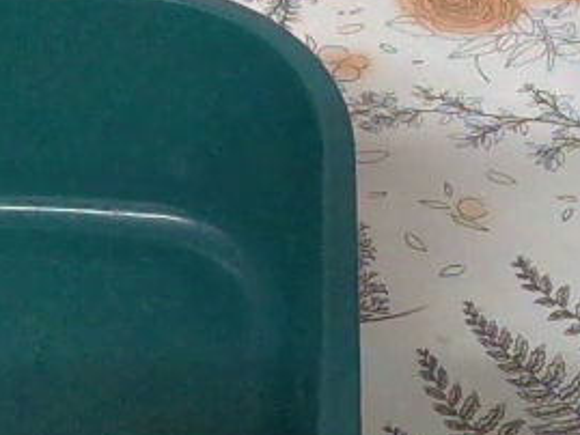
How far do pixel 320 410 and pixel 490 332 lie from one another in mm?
96

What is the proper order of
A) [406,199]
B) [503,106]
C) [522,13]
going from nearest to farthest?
[406,199]
[503,106]
[522,13]

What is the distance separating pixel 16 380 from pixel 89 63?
73 mm

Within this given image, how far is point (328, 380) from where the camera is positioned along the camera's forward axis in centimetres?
11.6

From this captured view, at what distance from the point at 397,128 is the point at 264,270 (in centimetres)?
7.0

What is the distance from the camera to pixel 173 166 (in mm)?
203

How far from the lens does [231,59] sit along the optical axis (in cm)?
17.6

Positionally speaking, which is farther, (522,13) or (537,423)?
(522,13)

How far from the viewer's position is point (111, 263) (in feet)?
0.676

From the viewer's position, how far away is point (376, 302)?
20.5cm

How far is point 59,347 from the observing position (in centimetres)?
19.2

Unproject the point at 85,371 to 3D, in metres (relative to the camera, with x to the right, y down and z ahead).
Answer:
(-0.046, 0.035, 0.188)

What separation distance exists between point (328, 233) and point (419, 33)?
0.513 feet

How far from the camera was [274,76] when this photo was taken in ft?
0.550

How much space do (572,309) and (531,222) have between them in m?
0.027

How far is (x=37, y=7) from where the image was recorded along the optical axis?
0.589 feet

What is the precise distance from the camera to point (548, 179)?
0.231m

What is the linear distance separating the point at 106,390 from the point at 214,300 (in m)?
0.033

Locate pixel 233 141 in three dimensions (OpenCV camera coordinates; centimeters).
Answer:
(-1.3, -1.7, 18.8)

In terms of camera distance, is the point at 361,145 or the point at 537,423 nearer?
the point at 537,423

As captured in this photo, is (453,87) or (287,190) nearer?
(287,190)

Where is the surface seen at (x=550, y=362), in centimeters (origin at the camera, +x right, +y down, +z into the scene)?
(5.9, 3.3, 19.4)

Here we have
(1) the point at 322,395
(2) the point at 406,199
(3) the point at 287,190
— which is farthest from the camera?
(2) the point at 406,199
